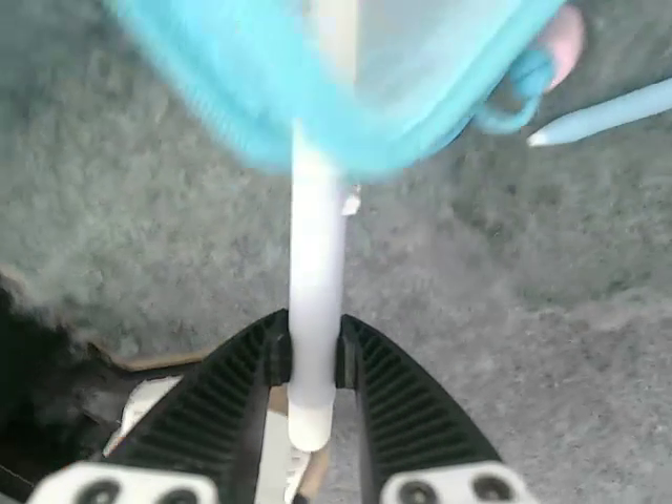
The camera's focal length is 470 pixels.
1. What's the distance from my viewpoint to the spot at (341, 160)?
approximately 10.1 cm
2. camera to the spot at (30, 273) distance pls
approximately 23.3 cm
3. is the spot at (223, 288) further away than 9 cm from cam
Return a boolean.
true
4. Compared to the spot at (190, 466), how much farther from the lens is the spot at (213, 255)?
approximately 14.6 cm
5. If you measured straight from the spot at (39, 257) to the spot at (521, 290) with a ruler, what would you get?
approximately 23.3 cm
